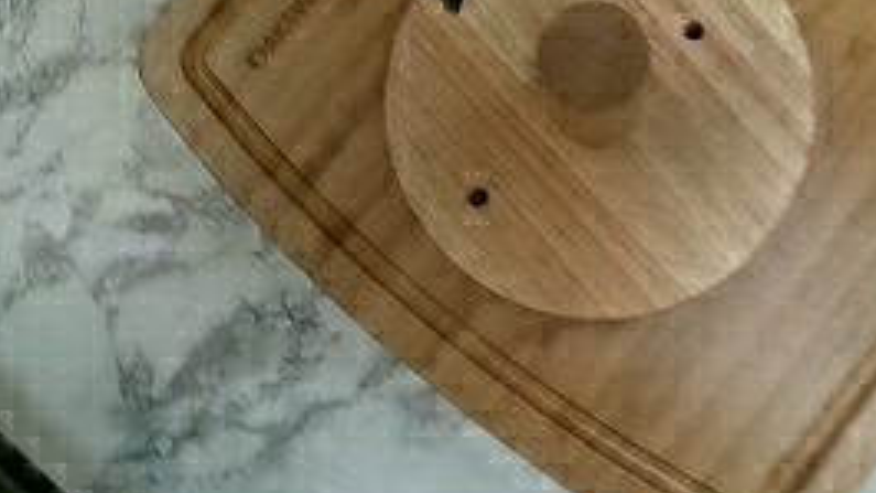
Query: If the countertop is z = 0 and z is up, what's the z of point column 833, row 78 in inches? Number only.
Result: 0.8
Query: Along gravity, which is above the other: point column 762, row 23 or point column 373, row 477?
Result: point column 762, row 23
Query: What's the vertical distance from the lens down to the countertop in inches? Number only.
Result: 14.9
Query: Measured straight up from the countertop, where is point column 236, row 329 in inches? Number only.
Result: 0.0
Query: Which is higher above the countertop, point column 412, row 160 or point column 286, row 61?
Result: point column 412, row 160
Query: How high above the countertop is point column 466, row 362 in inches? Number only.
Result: 0.8
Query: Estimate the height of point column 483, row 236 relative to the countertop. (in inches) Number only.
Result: 1.8
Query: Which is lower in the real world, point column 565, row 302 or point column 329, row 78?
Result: point column 329, row 78
